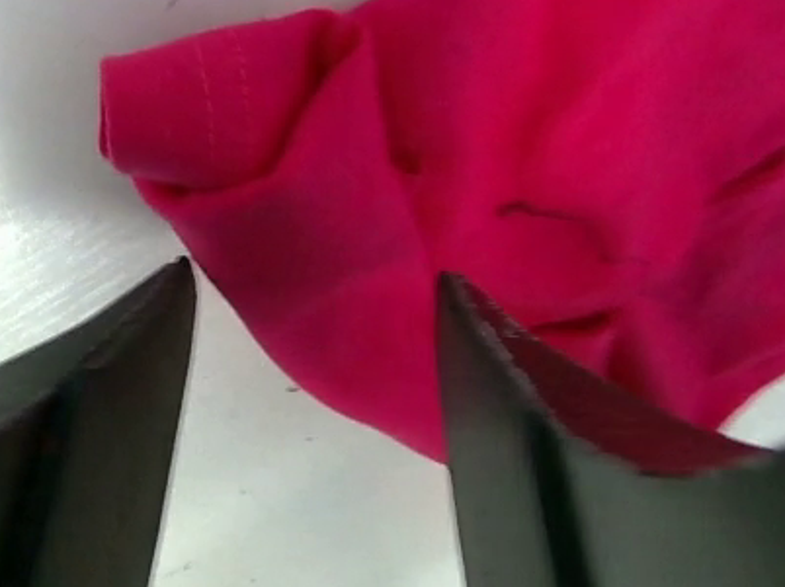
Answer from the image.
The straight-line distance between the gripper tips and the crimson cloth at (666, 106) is 97 mm.
